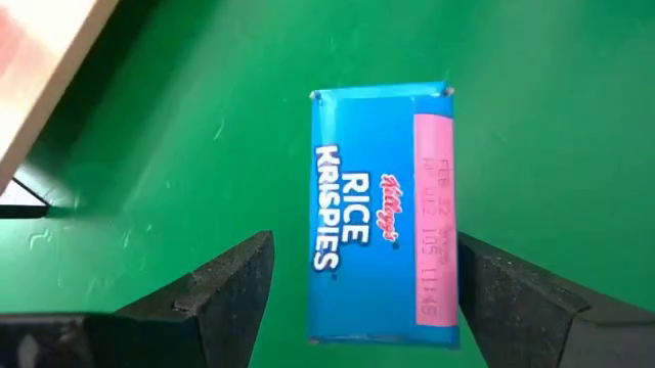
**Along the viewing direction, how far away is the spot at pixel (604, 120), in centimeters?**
19.5 centimeters.

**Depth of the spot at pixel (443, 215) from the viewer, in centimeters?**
8.5 centimeters.

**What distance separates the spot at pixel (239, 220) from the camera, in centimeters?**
22.1 centimeters.

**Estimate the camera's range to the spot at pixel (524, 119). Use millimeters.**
202 millimeters.

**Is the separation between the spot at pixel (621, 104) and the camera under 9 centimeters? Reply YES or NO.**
NO.

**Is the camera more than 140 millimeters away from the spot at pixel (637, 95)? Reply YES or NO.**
YES.

